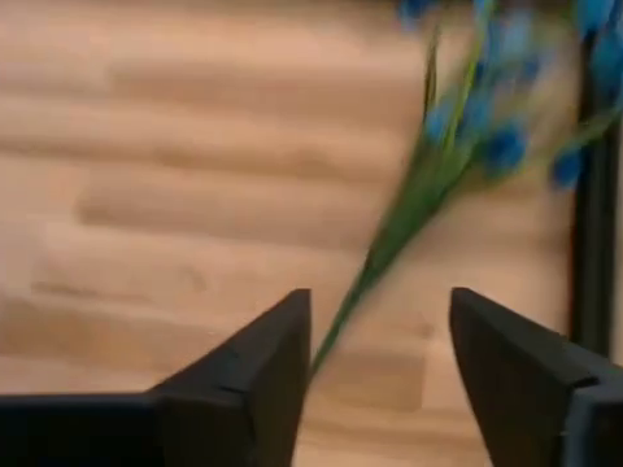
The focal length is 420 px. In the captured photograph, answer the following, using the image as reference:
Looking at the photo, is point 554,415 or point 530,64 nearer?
point 554,415

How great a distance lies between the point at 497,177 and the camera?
282 millimetres

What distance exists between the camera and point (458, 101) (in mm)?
289

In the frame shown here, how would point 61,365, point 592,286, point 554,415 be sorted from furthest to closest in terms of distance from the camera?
point 61,365 → point 592,286 → point 554,415

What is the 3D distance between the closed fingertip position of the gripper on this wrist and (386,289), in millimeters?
178

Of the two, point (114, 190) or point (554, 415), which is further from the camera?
point (114, 190)

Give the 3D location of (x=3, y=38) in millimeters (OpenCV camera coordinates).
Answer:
(-231, -147, 335)

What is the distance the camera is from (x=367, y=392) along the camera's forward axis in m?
0.28

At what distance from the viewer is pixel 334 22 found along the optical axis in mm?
309

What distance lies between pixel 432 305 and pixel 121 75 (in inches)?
11.01

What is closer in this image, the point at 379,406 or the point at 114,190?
the point at 379,406

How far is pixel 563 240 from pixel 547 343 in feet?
0.79

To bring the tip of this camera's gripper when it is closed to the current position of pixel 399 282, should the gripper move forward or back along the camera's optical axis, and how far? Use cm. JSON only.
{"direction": "forward", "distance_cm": 17.4}

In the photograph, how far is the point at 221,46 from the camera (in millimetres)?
316

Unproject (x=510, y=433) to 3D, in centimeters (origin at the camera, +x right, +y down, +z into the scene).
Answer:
(3.7, 3.7, 7.4)

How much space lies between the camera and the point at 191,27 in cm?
32.0

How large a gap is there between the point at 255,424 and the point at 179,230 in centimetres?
25.7

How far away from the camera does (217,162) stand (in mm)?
305

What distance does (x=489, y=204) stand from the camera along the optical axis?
28.1cm

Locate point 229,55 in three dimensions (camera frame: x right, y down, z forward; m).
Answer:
(-0.060, -0.131, 0.314)

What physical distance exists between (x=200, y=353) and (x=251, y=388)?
9.72 inches

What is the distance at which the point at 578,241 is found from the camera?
0.27 meters

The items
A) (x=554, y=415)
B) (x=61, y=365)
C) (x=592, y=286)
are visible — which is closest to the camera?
(x=554, y=415)

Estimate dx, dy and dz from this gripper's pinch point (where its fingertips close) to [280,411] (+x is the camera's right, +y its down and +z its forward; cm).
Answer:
(-2.5, 1.3, -3.2)

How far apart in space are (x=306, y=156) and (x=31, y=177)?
200 millimetres

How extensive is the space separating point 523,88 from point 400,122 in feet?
0.30

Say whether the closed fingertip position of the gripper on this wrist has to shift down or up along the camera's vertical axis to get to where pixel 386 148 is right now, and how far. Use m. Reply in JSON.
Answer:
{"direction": "up", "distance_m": 0.078}
